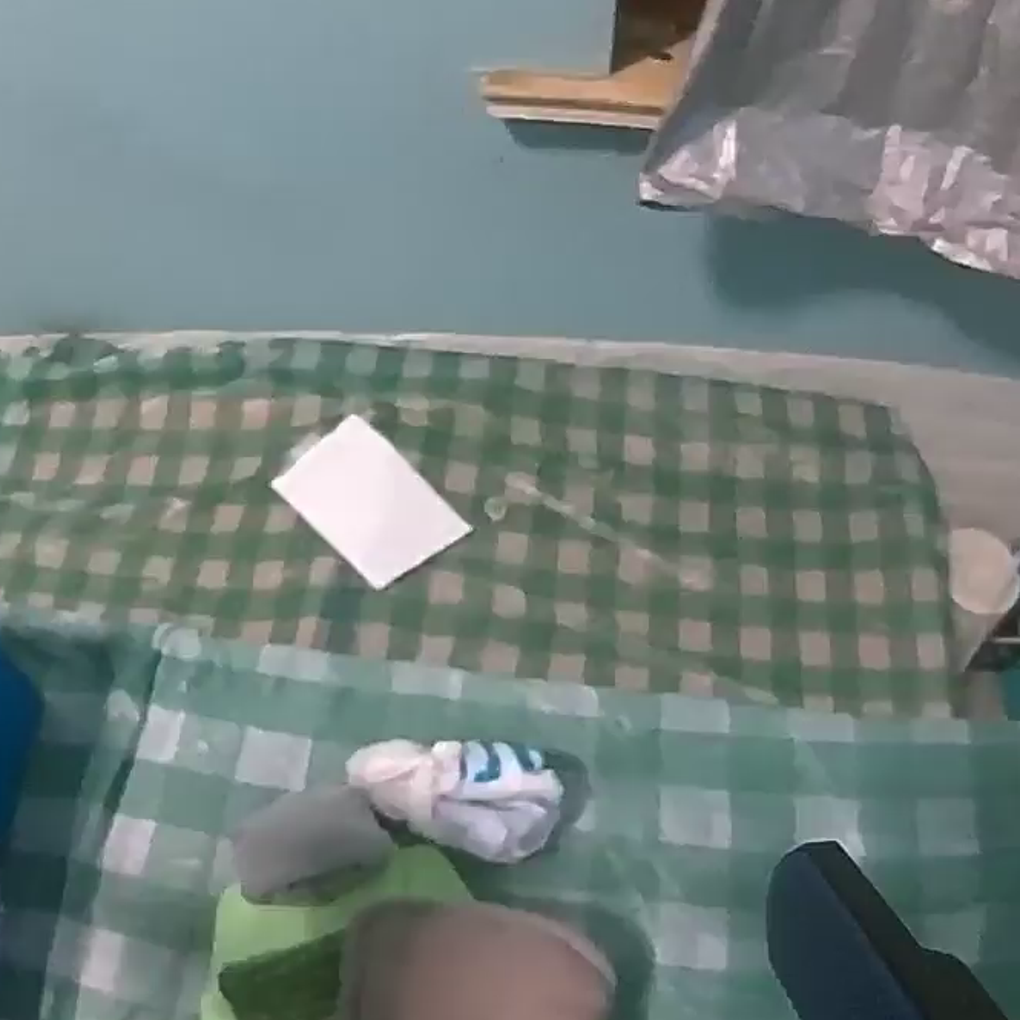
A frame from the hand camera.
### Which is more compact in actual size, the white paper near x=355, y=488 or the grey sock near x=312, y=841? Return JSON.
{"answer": "grey sock"}

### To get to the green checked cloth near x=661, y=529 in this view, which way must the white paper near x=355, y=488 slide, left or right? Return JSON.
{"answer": "right"}

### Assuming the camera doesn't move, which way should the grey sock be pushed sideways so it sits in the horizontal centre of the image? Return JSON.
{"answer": "right"}

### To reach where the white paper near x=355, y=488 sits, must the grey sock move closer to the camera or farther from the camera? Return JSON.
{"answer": "farther"}

